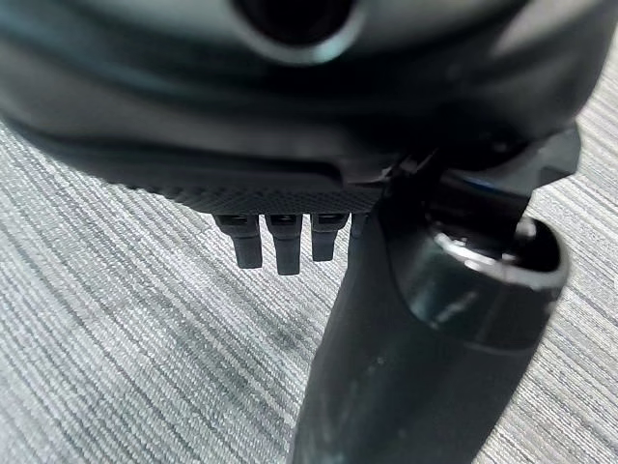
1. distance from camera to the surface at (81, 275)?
7.7 in.
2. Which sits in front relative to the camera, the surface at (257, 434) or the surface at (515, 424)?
The surface at (257, 434).
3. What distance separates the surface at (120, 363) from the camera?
7.0 in.
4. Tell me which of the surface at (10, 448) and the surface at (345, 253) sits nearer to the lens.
The surface at (10, 448).
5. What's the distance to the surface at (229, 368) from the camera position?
7.6 in.
